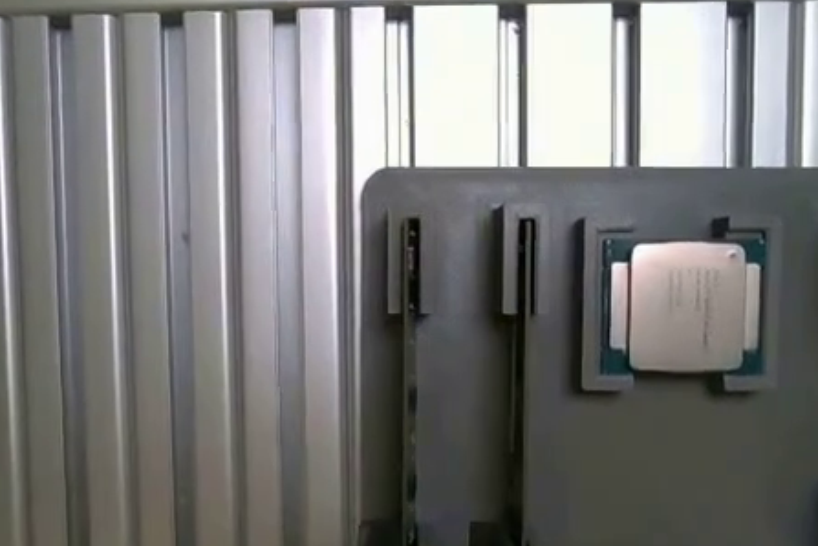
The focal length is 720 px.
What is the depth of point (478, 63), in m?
0.253
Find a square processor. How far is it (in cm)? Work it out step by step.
Position in the image: (687, 286)
Edges: (682, 242), (682, 371)
Apparent span = 371 - 242 = 129 px
Actual span: about 4.2 cm
Distance from the camera = focal length * actual span / apparent span = 720 * 4.2 / 129 = 23.4 cm
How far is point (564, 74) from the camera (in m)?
0.252
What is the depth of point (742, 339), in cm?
23.3
